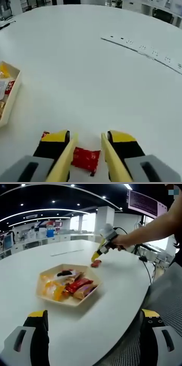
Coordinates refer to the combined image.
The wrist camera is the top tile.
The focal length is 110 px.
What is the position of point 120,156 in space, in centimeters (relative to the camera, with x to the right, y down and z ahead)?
(2.1, 4.8, 6.8)

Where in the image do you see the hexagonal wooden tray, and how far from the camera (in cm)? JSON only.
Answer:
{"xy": [13, 99], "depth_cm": 17.4}

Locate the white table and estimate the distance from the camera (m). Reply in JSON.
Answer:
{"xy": [107, 77], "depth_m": 0.218}

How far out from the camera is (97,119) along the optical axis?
0.538ft

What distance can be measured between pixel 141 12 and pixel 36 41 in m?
2.112

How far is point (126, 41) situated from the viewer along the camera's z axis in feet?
1.016

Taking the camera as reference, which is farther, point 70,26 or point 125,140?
point 70,26

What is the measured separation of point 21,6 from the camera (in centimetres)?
369.5

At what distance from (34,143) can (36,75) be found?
5.97 inches

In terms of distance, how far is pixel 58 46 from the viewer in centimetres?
30.1

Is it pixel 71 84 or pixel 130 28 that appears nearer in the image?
pixel 71 84

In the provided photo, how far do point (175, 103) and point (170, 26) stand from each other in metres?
0.623

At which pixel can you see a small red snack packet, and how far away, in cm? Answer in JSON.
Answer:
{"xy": [85, 159], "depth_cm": 12.1}

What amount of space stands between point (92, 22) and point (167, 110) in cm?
45.6

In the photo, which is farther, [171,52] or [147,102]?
[171,52]

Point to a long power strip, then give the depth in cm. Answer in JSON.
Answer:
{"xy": [146, 53], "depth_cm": 26.8}

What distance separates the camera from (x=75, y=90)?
199 mm

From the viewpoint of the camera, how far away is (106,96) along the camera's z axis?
190 millimetres

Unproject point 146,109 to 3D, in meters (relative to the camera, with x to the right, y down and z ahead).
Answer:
(0.093, 0.033, 0.169)

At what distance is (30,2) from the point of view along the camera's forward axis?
151.06 inches

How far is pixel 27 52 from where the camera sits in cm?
30.0
